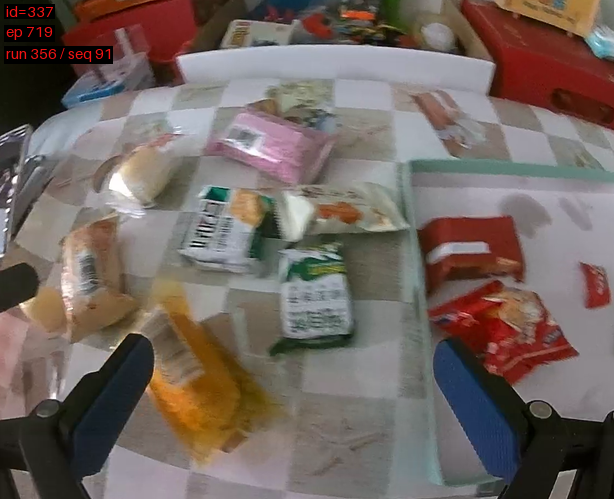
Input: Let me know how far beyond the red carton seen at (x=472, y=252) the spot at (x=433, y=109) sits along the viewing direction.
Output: 10.7 centimetres
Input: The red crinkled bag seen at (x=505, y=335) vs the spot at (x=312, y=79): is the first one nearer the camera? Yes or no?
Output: yes
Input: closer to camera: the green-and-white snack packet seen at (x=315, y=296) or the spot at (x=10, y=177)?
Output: the green-and-white snack packet seen at (x=315, y=296)
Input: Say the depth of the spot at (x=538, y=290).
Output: 21.7 centimetres
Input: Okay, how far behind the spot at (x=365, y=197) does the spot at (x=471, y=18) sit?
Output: 19.2 centimetres
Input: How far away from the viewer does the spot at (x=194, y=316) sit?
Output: 23.0 centimetres
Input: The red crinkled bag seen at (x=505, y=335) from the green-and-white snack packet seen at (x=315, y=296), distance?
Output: 11.6 centimetres
